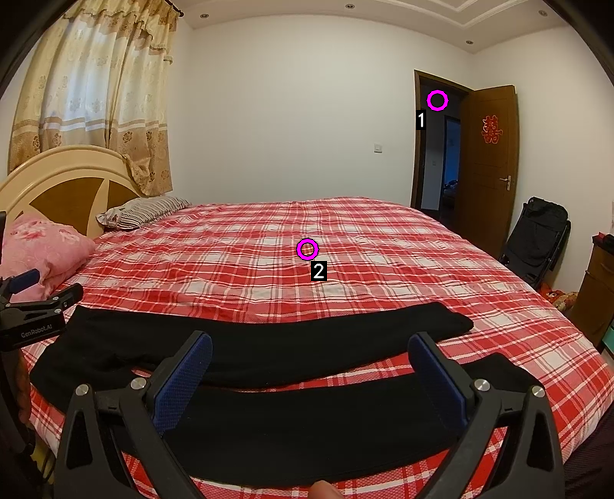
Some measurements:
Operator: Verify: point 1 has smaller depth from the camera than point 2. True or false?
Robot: False.
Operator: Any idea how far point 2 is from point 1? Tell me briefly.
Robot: Point 1 lies at a distance from point 2 of about 460 centimeters.
